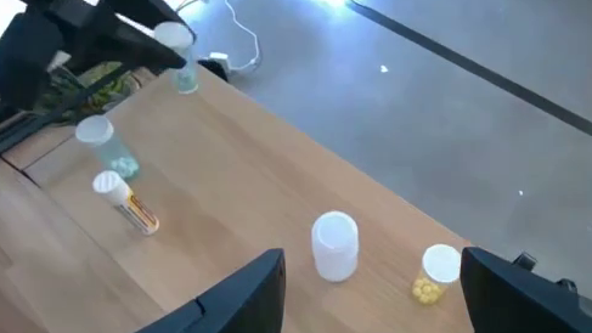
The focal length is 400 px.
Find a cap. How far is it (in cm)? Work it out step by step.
Pixel: (440, 261)
Edges: (441, 244), (441, 282)
Size in the image = 282 - 244 = 38 px
Actual size ≈ 2.5 cm
Depth = focal length * actual size / size in the image = 400 * 2.5 / 38 = 26.3 cm
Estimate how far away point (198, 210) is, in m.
0.347
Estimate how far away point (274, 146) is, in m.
0.387
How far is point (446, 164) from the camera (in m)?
1.563
